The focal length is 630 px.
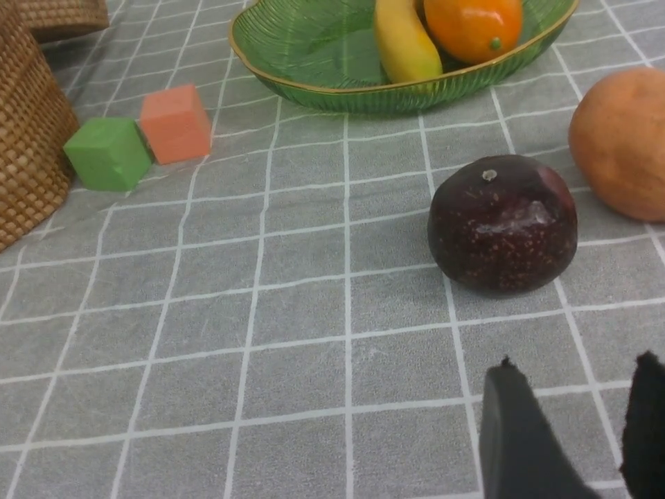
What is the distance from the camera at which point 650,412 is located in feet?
0.35

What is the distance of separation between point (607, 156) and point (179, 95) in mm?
272

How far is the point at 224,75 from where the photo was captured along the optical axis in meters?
0.51

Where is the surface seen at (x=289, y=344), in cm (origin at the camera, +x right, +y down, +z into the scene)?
(-2.0, 4.4, 29.0)

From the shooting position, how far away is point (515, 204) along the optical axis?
0.26m

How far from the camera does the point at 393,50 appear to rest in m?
0.42

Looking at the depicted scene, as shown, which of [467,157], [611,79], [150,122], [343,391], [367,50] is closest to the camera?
[343,391]

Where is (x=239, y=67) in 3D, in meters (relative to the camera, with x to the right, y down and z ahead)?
(-0.076, -0.148, 0.515)

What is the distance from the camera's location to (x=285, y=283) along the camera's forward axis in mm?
321

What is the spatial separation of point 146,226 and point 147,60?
248 mm

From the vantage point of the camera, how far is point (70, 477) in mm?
263

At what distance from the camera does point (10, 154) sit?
0.38 meters

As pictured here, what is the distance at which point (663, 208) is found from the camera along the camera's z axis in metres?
0.28

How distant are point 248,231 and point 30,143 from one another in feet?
0.51

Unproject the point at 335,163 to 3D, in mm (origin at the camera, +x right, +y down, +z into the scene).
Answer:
(2, -53, 388)

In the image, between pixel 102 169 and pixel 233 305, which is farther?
pixel 102 169

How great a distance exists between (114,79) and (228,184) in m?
0.23

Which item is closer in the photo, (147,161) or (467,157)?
(467,157)

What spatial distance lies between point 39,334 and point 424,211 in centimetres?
21.5

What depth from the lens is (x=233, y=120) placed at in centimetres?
45.5

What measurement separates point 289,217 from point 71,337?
0.13 metres

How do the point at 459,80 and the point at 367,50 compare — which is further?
the point at 367,50

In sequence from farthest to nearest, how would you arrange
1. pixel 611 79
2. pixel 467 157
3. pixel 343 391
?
pixel 467 157, pixel 611 79, pixel 343 391
